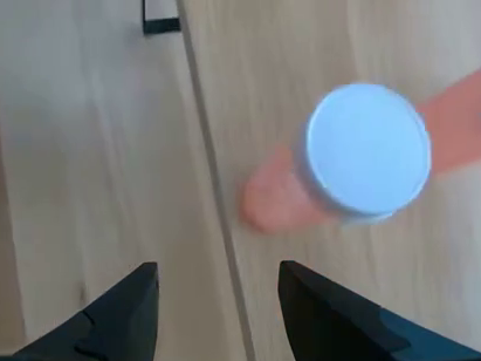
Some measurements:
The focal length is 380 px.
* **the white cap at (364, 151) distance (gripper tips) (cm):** 5.3
